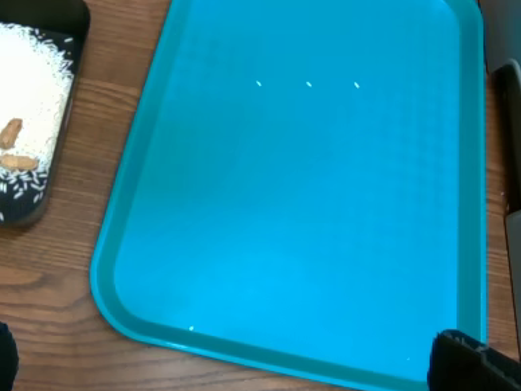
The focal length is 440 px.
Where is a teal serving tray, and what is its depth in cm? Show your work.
Location: (290, 258)
Edges: (135, 122), (483, 196)
Size in the image = sqrt((483 - 135)^2 + (196 - 122)^2) = 356 px
Real size ≈ 29.9 cm
Distance from the camera = focal length * real size / size in the image = 440 * 29.9 / 356 = 37.0 cm
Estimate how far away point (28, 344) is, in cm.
28.9
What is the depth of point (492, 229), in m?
0.385
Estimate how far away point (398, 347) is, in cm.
33.2
